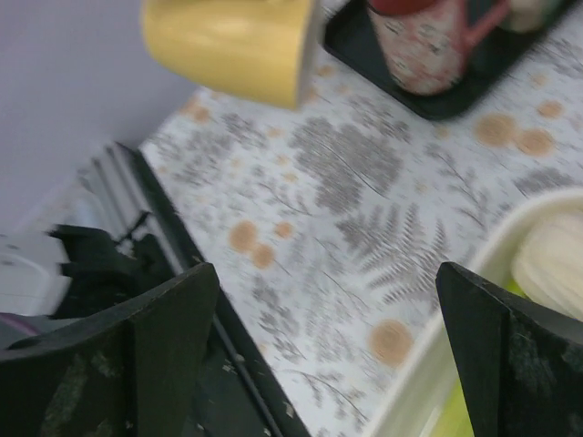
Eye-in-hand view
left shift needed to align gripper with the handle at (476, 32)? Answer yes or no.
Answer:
No.
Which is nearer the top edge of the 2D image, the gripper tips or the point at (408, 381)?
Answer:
The gripper tips are nearer the top of the 2D image than the point at (408, 381).
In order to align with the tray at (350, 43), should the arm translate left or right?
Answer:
To line up with the tray at (350, 43), the gripper must shift right.
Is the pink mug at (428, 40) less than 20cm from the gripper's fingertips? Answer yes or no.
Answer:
No.
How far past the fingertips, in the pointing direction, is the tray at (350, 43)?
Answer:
The approach-axis offset between the TCP and the tray at (350, 43) is 42.9cm.
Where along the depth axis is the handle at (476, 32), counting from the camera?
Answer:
The distance from the camera to the handle at (476, 32) comes out to 39.6cm.
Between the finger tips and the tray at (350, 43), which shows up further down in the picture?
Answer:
The finger tips are further down in the picture.
